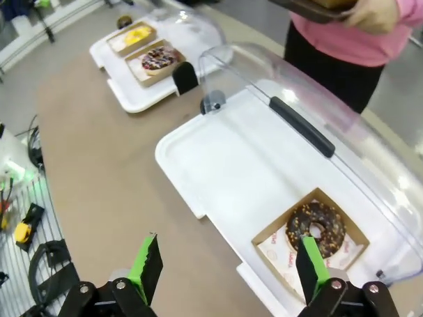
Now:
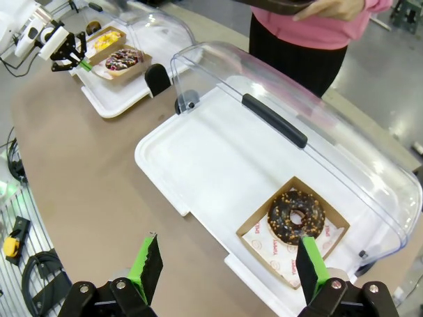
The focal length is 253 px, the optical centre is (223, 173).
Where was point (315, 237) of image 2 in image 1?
[333, 252]
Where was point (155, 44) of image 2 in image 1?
[185, 42]
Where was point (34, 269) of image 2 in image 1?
[43, 257]
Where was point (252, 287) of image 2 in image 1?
[262, 298]
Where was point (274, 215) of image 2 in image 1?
[292, 226]
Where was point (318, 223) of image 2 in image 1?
[338, 238]
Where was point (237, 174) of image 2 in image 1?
[258, 180]
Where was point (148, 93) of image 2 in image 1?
[175, 90]
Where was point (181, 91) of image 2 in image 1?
[208, 91]
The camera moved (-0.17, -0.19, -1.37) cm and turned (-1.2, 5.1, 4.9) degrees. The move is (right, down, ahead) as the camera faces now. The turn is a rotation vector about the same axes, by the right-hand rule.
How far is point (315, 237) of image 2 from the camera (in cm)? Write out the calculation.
In image 1: (333, 252)
Lens distortion: too large to triangulate
Depth by eye ≈ 37.2 cm
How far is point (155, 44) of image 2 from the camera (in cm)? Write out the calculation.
In image 1: (185, 42)
Lens distortion: too large to triangulate
Depth by eye ≈ 49.4 cm
